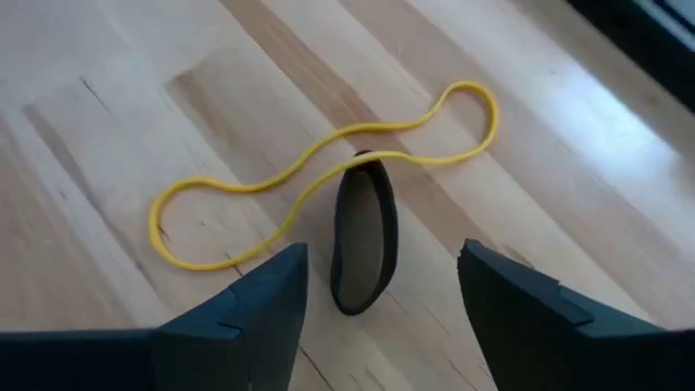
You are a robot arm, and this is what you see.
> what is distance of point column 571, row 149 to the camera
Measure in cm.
15.6
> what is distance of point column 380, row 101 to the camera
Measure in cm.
15.3
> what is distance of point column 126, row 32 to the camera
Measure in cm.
14.8
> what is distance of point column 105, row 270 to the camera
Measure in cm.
12.1
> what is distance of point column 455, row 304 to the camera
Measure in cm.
13.1
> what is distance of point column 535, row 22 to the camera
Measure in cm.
17.5
